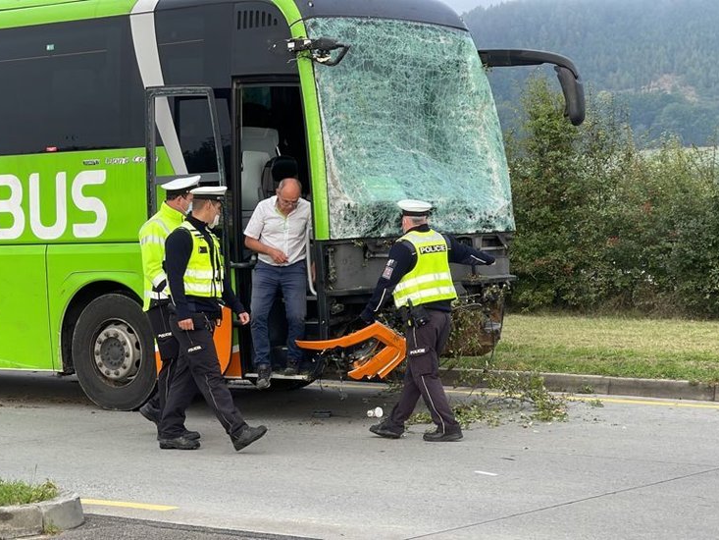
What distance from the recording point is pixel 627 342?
3298cm

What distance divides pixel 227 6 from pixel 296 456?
451 centimetres

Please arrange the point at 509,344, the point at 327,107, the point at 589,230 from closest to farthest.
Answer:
the point at 327,107 < the point at 509,344 < the point at 589,230

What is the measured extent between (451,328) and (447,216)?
3.48ft

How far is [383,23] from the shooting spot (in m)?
21.9

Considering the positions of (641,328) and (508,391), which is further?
(641,328)

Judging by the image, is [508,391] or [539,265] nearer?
[508,391]

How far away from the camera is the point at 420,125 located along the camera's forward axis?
22.1 meters

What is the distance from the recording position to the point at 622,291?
4409cm

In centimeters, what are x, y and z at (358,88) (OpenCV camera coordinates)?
(-1, -144, 2130)

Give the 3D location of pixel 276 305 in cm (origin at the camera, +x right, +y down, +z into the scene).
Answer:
(-68, 29, 2166)

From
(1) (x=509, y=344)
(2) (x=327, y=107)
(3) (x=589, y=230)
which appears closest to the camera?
(2) (x=327, y=107)

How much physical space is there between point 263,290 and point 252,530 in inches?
297

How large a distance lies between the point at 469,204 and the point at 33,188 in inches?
160

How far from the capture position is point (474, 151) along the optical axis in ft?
75.2

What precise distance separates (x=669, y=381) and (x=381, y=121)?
4.79 metres

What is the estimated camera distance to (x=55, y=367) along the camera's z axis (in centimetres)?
2390

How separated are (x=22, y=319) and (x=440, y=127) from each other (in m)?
4.43

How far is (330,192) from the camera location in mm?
20561

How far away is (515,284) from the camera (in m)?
45.3

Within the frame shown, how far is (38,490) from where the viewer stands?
1428cm

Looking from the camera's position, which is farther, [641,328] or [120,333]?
[641,328]

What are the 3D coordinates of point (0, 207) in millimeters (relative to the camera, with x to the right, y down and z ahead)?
(-3257, -565, 24177)
